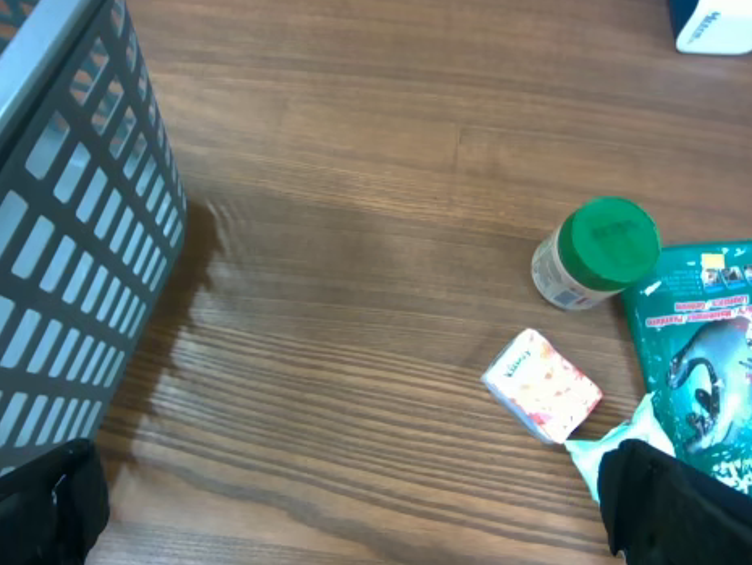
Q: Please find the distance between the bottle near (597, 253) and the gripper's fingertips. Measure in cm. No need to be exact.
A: 32 cm
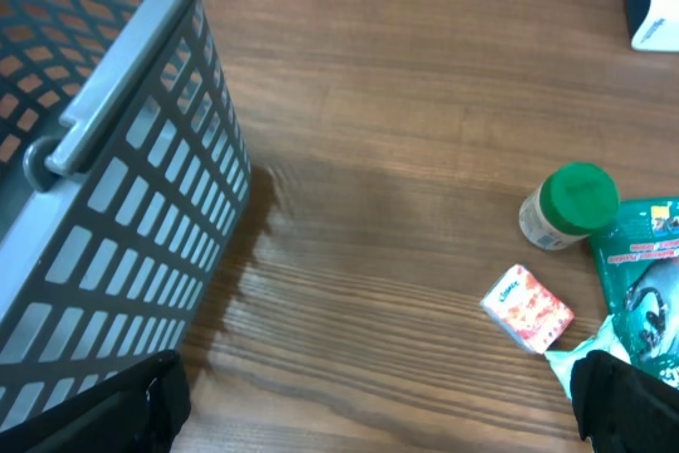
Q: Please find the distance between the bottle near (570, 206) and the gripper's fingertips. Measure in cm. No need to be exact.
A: 32 cm
